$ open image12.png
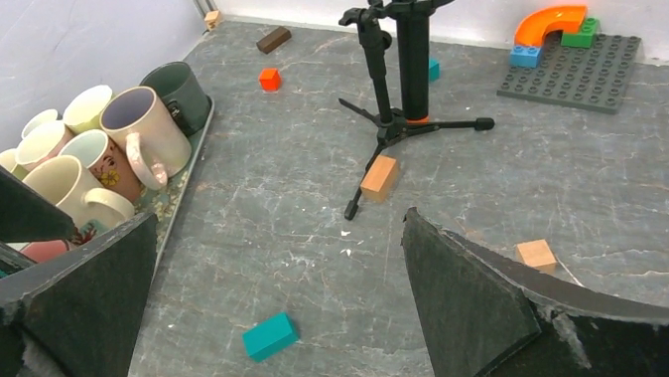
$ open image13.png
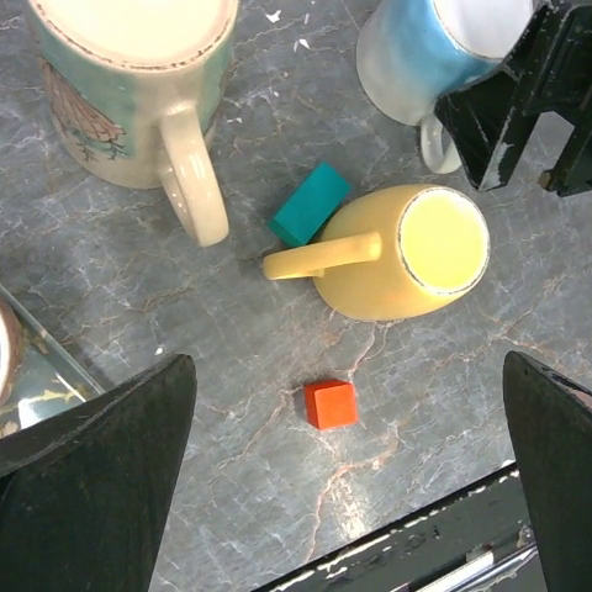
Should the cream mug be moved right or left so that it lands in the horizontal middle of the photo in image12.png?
right

